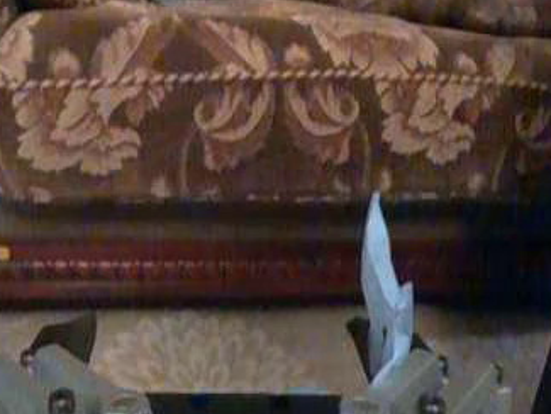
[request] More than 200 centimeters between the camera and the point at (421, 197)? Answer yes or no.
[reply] no
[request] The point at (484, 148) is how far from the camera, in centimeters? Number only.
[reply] 106.4
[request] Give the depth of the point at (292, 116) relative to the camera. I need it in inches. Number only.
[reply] 36.7
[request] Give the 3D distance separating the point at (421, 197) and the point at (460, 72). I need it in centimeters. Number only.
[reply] 18.3
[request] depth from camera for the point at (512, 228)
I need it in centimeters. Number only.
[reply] 126.3
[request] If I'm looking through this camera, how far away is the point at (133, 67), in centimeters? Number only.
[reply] 84.4
